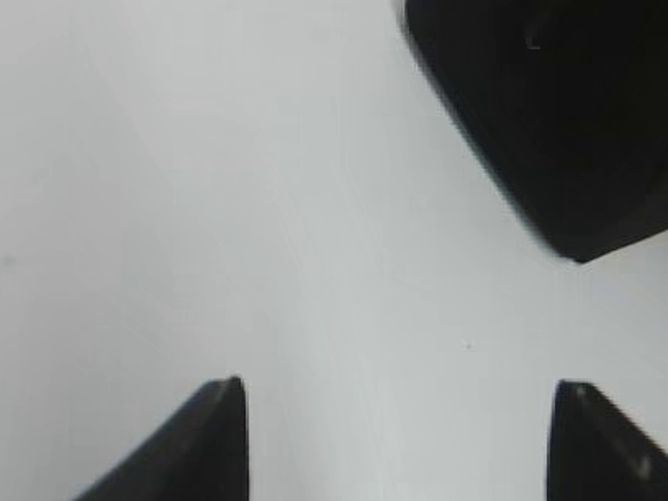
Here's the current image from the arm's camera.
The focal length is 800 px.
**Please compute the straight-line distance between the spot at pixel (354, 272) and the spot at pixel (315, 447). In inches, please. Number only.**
3.1

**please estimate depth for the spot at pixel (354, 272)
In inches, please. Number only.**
14.4

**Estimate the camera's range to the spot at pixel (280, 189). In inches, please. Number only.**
14.9

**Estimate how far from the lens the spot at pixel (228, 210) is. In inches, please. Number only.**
14.7

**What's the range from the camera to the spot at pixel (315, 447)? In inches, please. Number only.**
13.3

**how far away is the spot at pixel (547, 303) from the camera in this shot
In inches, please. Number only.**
14.2

